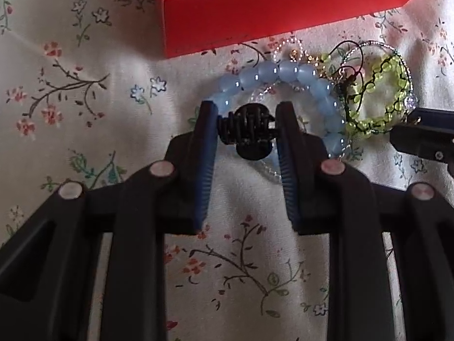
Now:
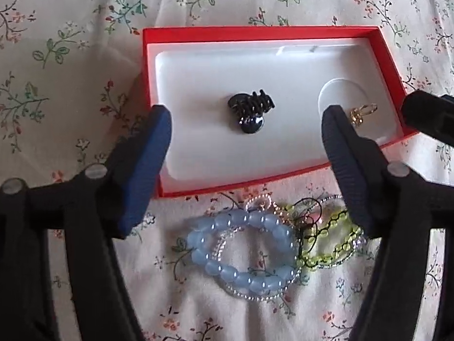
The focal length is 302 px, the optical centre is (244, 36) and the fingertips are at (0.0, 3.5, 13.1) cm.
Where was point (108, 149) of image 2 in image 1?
[107, 6]
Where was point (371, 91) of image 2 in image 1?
out of view
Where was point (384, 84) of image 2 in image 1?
out of view
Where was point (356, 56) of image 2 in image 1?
out of view
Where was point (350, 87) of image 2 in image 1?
out of view
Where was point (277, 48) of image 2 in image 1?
out of view
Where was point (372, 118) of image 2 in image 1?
out of view
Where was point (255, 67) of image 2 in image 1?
out of view
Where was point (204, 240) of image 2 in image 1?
[229, 103]
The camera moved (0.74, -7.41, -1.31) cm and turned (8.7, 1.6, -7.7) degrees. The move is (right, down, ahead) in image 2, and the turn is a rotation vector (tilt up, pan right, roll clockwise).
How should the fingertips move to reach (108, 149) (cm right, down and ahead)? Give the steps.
Match in image 1: (107, 6)
Lens distortion: too large to triangulate
Depth ~ 16.6 cm
Right of the camera ~ -8.5 cm
Down from the camera ~ 7.1 cm
Offset = (right, down, depth) - fingertips = (-8.5, 7.1, 16.6) - (0.0, 3.5, 13.1) = (-8.5, 3.6, 3.5) cm
Would the fingertips close on that exact spot? no
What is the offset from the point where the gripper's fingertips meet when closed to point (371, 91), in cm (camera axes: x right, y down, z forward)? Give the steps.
Match in image 1: out of view, so can't triangulate
Depth ~ 21.2 cm
Right of the camera ~ 9.7 cm
Down from the camera ~ 4.2 cm
Offset = (right, down, depth) - fingertips = (9.7, 4.2, 21.2) - (0.0, 3.5, 13.1) = (9.7, 0.7, 8.1) cm
Would the fingertips close on that exact spot? no
